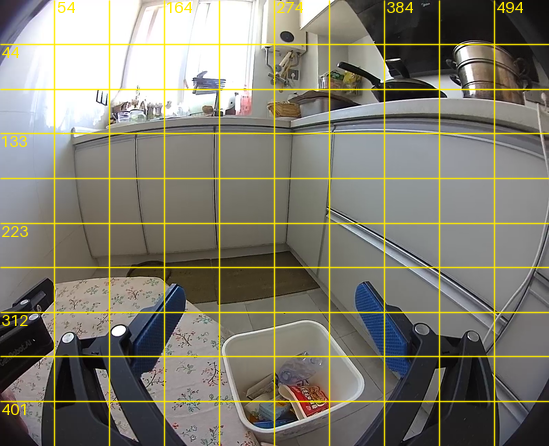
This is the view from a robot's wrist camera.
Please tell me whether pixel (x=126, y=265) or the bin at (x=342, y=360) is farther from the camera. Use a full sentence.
Of pixel (x=126, y=265) and the bin at (x=342, y=360), the more distant from the viewpoint is pixel (x=126, y=265).

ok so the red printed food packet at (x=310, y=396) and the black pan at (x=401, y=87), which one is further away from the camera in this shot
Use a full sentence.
Of the red printed food packet at (x=310, y=396) and the black pan at (x=401, y=87), the more distant from the viewpoint is the black pan.

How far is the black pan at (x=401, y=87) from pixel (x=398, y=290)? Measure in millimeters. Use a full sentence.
The straight-line distance between the black pan at (x=401, y=87) and pixel (x=398, y=290) is 668 mm.

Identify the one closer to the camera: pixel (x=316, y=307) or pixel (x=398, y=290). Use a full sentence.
Pixel (x=316, y=307) and pixel (x=398, y=290) differ in depth, and the closer of them is pixel (x=398, y=290).

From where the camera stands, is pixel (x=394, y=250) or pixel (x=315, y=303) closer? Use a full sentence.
Checking pixel (x=394, y=250) against pixel (x=315, y=303), the one with less depth is pixel (x=394, y=250).

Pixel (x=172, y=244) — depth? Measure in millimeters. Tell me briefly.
The distance between the lens and pixel (x=172, y=244) is 1045 mm.

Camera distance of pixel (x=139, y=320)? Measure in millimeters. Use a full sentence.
Relative to the camera, pixel (x=139, y=320) sits at a depth of 70 mm.

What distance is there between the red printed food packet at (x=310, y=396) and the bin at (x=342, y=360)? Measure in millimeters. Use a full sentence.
From the red printed food packet at (x=310, y=396) to the bin at (x=342, y=360) it is 138 mm.

